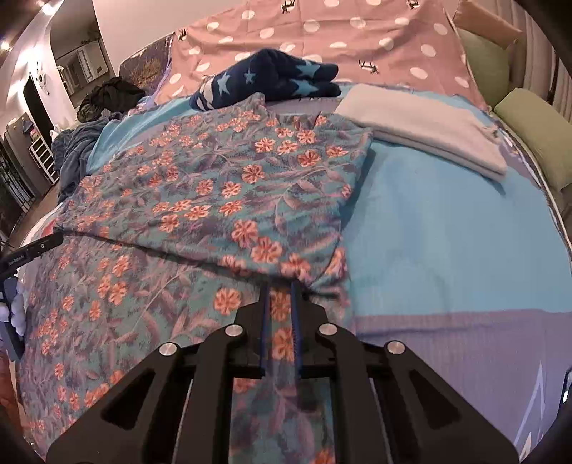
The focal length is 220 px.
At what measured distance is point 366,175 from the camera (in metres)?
0.173

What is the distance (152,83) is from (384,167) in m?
1.333

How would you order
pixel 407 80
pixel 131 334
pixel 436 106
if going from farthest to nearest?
pixel 407 80, pixel 436 106, pixel 131 334

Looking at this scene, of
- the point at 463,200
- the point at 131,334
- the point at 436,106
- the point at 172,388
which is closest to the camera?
the point at 172,388

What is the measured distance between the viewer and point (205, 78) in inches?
25.99

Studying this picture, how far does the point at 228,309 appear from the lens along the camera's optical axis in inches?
4.68

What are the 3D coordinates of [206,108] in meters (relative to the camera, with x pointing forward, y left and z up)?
(0.465, 0.198, 0.313)

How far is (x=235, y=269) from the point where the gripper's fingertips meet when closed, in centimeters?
3.4

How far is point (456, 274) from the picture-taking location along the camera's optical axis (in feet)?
0.364

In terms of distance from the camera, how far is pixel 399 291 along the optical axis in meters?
0.112

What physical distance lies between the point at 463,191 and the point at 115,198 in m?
0.392

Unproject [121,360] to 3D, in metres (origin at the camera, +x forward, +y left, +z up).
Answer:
(0.100, 0.113, -0.088)

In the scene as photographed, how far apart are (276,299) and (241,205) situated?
0.076 metres

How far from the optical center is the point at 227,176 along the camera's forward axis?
19.6cm

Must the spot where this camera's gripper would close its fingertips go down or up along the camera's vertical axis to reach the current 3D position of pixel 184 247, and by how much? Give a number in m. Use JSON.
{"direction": "up", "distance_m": 0.026}

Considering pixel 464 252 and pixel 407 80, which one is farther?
pixel 407 80

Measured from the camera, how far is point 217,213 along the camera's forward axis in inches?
6.34

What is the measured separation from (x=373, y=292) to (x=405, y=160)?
0.462ft

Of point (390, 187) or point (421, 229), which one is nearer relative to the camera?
point (421, 229)

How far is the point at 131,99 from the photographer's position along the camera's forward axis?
2.581 feet

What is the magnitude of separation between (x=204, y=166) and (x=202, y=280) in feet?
0.447

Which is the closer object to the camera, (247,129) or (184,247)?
(184,247)

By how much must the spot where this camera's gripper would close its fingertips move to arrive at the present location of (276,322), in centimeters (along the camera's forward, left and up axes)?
(-1.9, 0.6, -1.1)

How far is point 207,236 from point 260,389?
10.5 cm

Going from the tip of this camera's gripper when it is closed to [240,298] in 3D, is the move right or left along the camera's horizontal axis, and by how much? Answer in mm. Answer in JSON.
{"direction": "left", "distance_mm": 27}

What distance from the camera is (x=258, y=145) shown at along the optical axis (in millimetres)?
216

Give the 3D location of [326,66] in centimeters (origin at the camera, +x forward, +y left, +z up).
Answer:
(34.1, -8.2, 33.0)
